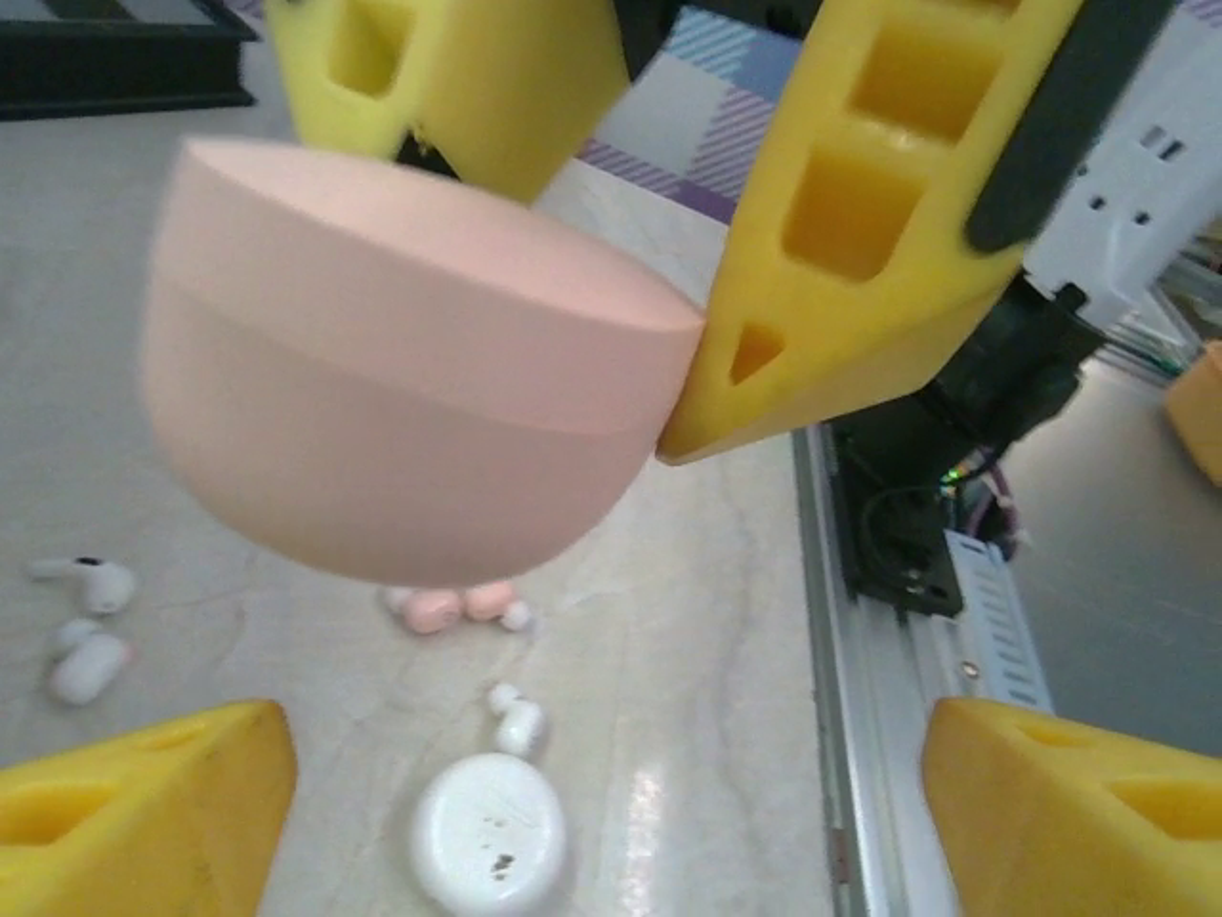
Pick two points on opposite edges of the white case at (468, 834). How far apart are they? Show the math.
True size ≈ 4.8 cm
Endpoints: (411, 834), (566, 834)
Size in pixels = 566 - 411 = 155 px
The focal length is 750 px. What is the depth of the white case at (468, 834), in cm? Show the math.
Distance = focal length × true size / size in pixels = 750 × 4.8 / 155 = 23.2 cm
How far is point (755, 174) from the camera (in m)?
0.069
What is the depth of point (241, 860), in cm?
8.4
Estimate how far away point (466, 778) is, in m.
0.237
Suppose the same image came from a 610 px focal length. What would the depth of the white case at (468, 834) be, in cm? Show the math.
Distance = focal length × true size / size in pixels = 610 × 4.8 / 155 = 18.9 cm
